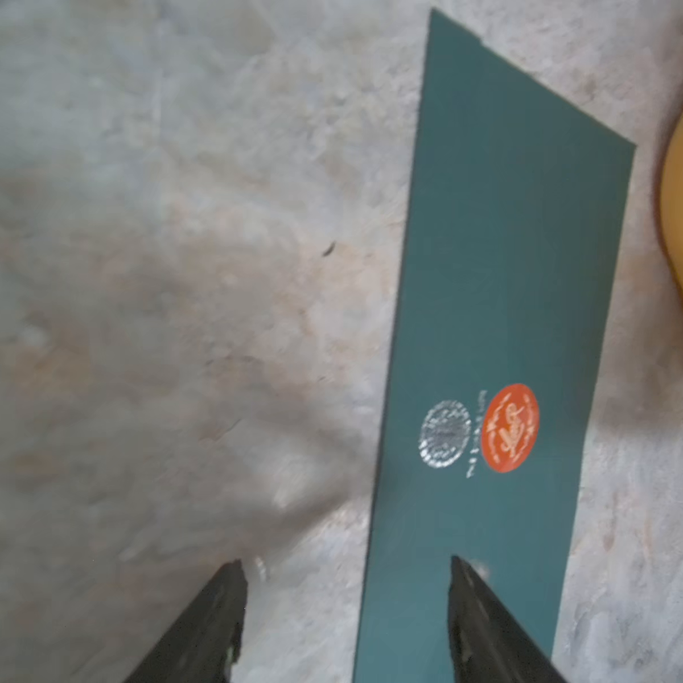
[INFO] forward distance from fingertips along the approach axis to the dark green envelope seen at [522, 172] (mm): 74
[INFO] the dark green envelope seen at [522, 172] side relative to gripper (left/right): right
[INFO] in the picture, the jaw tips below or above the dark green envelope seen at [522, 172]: below
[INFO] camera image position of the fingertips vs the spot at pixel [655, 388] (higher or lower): lower
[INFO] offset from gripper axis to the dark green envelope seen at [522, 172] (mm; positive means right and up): (57, 81)
